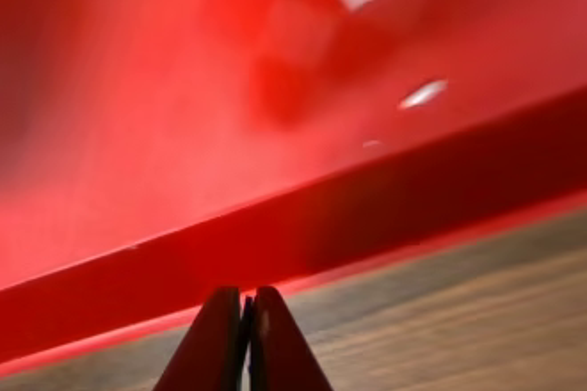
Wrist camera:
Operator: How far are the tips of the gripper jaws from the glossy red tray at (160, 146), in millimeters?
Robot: About 40mm.
